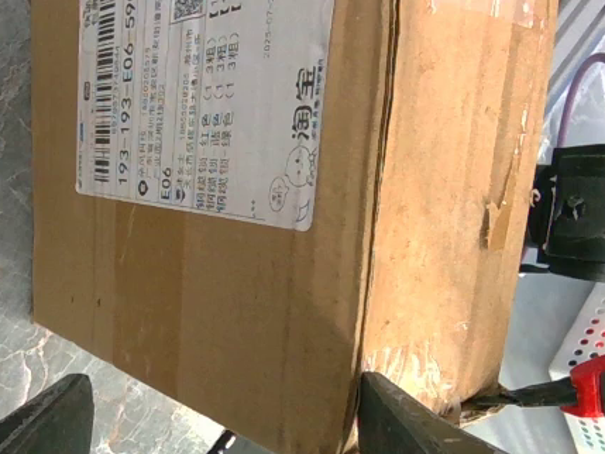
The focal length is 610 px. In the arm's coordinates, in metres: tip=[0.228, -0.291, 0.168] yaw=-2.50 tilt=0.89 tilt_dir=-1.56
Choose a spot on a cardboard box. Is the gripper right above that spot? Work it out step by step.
Cardboard box: pixel (244, 312)
Spot straight below the gripper: (9, 289)
Error right in the image ≈ 0.011 m
Error up in the image ≈ 0.015 m (measured in the arm's xy plane; from this camera angle, the point appears below the landing spot)
Image right, in the arm's axes = (cos(yaw), sin(yaw)) = (cos(-2.50), sin(-2.50)) = (-0.801, -0.598)
Image up, in the arm's axes = (-sin(yaw), cos(yaw)) = (0.598, -0.801)
Move = error right × image right + error up × image up = 0.011 × (-0.801, -0.598) + 0.015 × (0.598, -0.801) = (0.000, -0.019) m
New position = tip + move = (0.228, -0.291) + (0.000, -0.019) = (0.228, -0.310) m
Length of the move = √(0.000² + (-0.019)²) = 0.019 m
Lined up (within 0.02 m)? 0.019 < 0.02, so yes
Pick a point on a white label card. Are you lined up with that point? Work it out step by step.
White label card: pixel (202, 35)
Spot straight below the gripper: (9, 289)
Error right in the image ≈ 0.013 m
Error up in the image ≈ 0.085 m
Image right, in the arm's axes = (cos(yaw), sin(yaw)) = (cos(-2.50), sin(-2.50)) = (-0.801, -0.598)
Image up, in the arm's axes = (-sin(yaw), cos(yaw)) = (0.598, -0.801)
Move = error right × image right + error up × image up = 0.013 × (-0.801, -0.598) + 0.085 × (0.598, -0.801) = (0.040, -0.076) m
New position = tip + move = (0.228, -0.291) + (0.040, -0.076) = (0.268, -0.367) m
Length of the move = √(0.040² + (-0.076)²) = 0.086 m
Lined up (within 0.02 m)? 0.086 ≥ 0.02, so no
